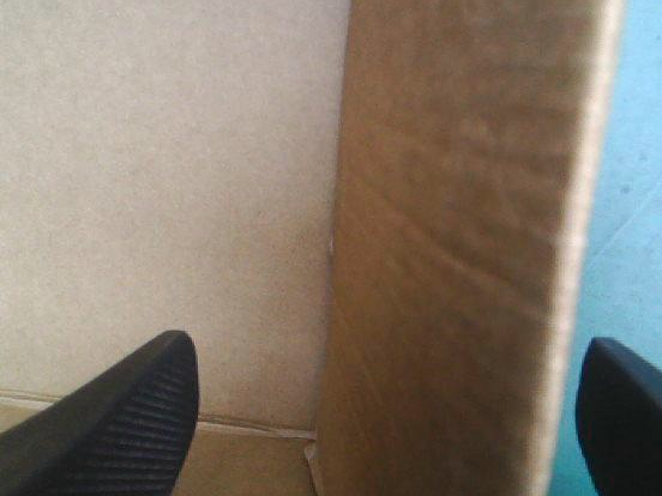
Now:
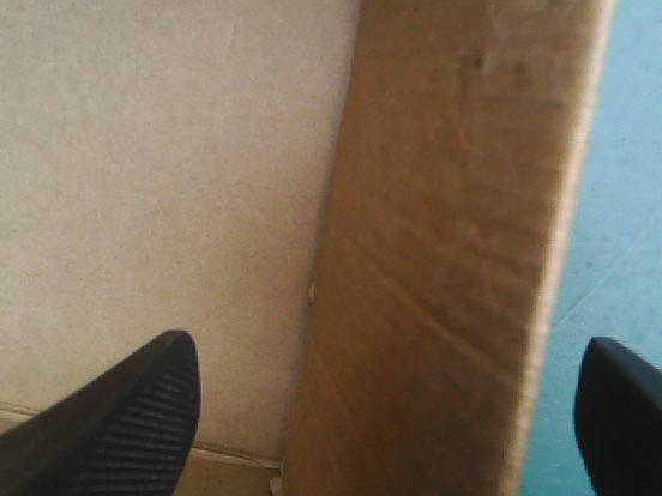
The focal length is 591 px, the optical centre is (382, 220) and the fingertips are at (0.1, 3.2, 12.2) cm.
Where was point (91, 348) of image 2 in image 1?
[88, 325]
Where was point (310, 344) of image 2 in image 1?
[332, 300]
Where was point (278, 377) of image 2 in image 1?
[297, 340]
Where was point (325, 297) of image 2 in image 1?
[342, 247]
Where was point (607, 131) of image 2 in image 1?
[638, 26]
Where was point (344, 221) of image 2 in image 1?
[352, 158]
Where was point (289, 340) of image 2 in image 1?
[306, 300]
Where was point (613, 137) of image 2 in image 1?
[645, 34]
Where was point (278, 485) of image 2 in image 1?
[313, 452]
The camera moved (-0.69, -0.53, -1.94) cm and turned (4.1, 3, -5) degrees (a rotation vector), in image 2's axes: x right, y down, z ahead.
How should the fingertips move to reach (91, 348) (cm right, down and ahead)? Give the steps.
In image 1: (88, 325)
Lens distortion: small
With the camera's turn undone = (88, 325) rotated by (-4.1, -3, 5) degrees = (33, 344)
Parallax in x = 33 - 91 = -58 px
Pixels from centre = 33 - 382 = -349 px
Depth = (focal length * move right - pixels from centre * move ahead) / parallax = (591 * (-0.69) - (-349) * (-1.94)) / (-58) = (-407.79 - 677.06) / (-58) = -1084.85 / (-58) = 18.7 cm
Right of the camera ≈ -9.0 cm
Down from the camera ≈ 4.0 cm
From the fingertips = (right, down, depth) - fingertips = (-9.0, 4.0, 18.7) - (0.1, 3.2, 12.2) = (-9.1, 0.8, 6.5) cm
If I closed now, would that point be between the fingertips? no
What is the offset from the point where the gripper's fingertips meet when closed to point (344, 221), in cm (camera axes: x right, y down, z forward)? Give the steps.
In image 1: (352, 158)
Lens distortion: small
With the camera's turn undone = (352, 158) rotated by (-4.1, -3, 5) degrees = (325, 197)
Parallax in y = 197 - 221 = -24 px
Pixels from centre = 197 - 220 = -23 px
Depth = (focal length * move down - pixels from centre * move ahead) / parallax = (591 * (-0.53) - (-23) * (-1.94)) / (-24) = (-313.23 - 44.62) / (-24) = -357.85 / (-24) = 14.9 cm
Right of the camera = (x - centre x) * depth / focal length = (344 - 382) * 14.9 / 591 = -1.0 cm
Down from the camera = (y - centre y) * depth / focal length = (221 - 220) * 14.9 / 591 = 0.0 cm
From the fingertips = (right, down, depth) - fingertips = (-1.0, 0.0, 14.9) - (0.1, 3.2, 12.2) = (-1.1, -3.2, 2.7) cm
If I closed now, would that point be between the fingertips? no
